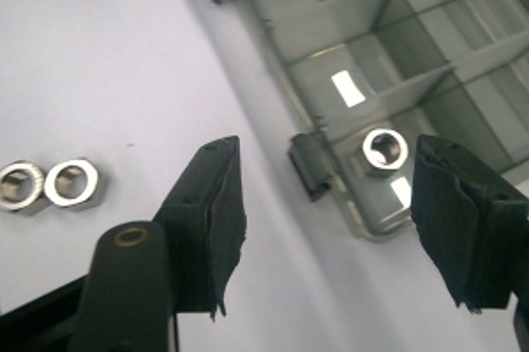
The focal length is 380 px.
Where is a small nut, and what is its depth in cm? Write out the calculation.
Pixel: (74, 182)
Opposite edges: (74, 161), (74, 210)
Span in pixels = 210 - 161 = 49 px
Physical span ≈ 2.2 cm
Distance = focal length · physical span / span in pixels = 380 · 2.2 / 49 = 17.1 cm
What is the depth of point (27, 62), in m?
0.19
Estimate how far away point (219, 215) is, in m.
0.08
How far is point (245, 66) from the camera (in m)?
0.20
